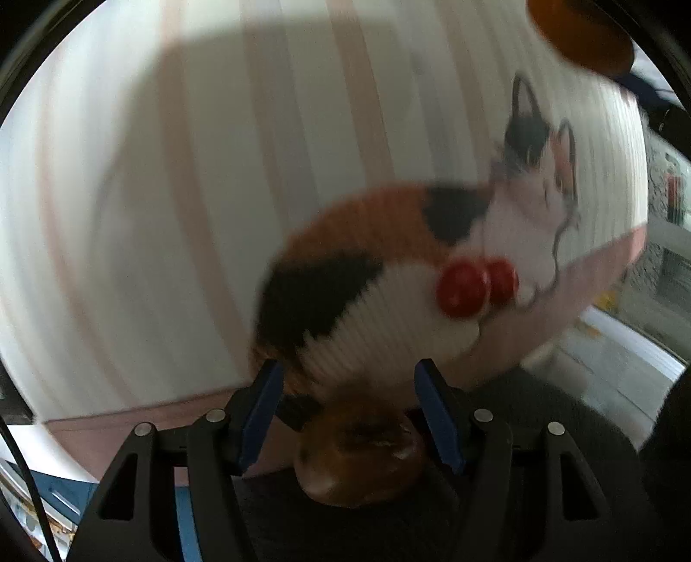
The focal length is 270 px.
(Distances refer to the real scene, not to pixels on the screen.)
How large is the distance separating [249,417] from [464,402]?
0.246 feet

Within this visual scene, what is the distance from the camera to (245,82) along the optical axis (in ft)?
0.22

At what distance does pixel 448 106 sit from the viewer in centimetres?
9.0

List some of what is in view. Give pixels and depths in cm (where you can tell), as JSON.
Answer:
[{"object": "blurred brown fruit", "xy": [362, 458]}, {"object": "striped cloth", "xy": [181, 182], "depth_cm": 7.7}]

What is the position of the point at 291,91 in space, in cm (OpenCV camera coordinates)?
(-2.0, -7.2, 7.3)

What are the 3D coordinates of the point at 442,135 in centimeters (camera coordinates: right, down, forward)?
(4.2, -7.0, 9.6)

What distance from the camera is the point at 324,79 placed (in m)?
0.07

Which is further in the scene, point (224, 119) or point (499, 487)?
point (224, 119)

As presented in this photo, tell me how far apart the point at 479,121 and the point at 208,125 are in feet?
0.39

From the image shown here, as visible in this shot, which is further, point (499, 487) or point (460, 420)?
point (460, 420)

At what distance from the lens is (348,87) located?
7.7 cm

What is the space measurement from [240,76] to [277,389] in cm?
12.0

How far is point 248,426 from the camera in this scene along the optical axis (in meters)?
0.07

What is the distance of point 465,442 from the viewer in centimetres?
6.7

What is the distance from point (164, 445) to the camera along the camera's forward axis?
59mm

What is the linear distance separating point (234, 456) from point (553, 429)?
4.08 inches

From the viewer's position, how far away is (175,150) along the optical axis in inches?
2.78

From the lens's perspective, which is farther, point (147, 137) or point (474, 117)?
point (474, 117)
